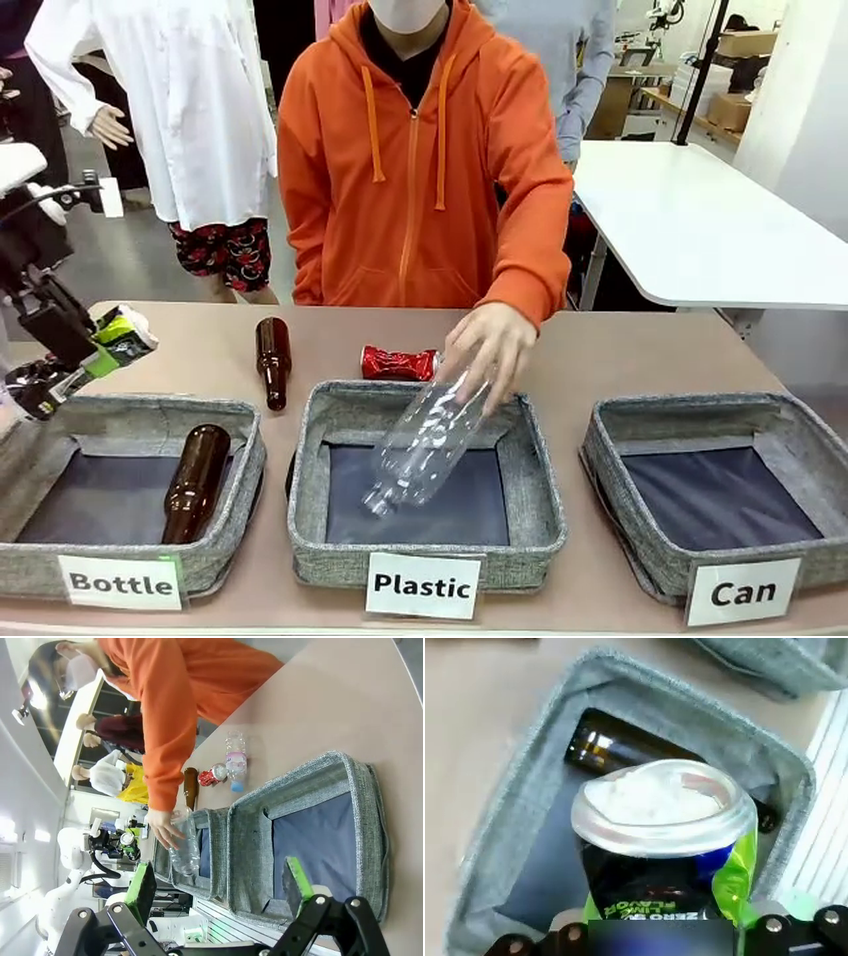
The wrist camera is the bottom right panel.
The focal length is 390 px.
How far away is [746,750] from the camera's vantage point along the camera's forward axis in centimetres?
33.4

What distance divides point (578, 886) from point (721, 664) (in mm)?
255

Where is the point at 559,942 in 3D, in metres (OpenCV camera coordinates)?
(-0.022, 0.041, 0.102)

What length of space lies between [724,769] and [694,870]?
26.1 centimetres

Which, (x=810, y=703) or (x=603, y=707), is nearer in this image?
(x=603, y=707)

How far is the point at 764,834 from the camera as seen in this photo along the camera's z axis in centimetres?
34.2

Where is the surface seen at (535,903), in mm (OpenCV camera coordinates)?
(-95, 100, 347)

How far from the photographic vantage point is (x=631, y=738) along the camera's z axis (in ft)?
0.983

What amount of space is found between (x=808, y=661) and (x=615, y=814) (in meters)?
0.244

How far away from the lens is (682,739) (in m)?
0.347

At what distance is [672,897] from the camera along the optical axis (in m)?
0.103

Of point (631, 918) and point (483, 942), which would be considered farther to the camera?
point (483, 942)

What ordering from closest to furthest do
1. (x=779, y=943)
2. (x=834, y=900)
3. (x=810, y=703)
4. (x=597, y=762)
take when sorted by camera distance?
1. (x=779, y=943)
2. (x=597, y=762)
3. (x=810, y=703)
4. (x=834, y=900)

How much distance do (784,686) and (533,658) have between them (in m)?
0.238

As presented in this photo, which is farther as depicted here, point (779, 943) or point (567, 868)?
point (567, 868)

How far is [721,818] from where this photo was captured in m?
0.104

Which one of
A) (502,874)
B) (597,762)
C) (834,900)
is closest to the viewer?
(597,762)

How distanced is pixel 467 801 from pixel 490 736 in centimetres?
6.4

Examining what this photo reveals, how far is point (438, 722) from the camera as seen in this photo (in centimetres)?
32.5

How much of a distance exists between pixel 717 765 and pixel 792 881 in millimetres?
295

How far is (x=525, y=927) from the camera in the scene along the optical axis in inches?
13.38

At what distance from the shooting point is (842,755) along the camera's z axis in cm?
54.5

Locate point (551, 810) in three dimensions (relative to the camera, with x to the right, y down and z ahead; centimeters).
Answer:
(-7.7, 1.2, 34.4)
